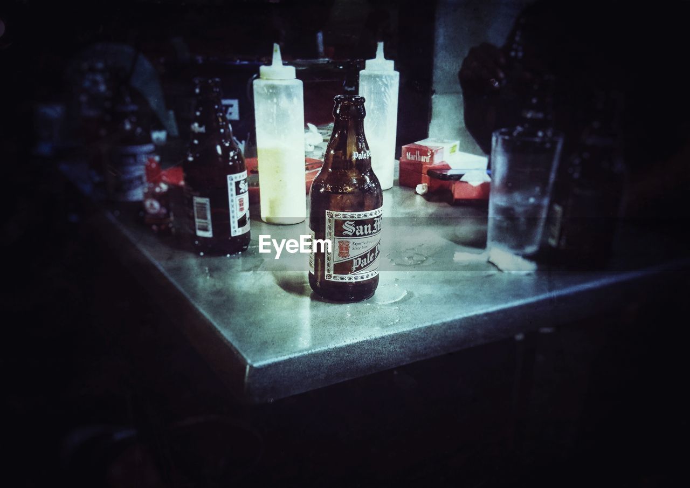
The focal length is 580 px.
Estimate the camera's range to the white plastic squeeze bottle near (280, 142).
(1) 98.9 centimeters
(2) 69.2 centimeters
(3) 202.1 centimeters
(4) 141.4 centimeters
2

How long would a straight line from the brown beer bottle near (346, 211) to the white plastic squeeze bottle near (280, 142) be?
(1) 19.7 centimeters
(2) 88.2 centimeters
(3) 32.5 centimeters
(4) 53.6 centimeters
1

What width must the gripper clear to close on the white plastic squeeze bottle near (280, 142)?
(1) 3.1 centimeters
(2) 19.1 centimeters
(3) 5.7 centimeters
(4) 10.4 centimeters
3

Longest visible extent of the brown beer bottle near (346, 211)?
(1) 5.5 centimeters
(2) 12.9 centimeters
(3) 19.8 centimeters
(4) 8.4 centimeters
3

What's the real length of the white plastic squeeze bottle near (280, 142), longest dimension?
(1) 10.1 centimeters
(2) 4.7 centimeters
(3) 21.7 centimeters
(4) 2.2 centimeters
3

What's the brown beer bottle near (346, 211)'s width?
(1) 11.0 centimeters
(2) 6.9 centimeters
2

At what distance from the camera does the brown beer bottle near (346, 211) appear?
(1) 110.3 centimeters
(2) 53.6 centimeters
2

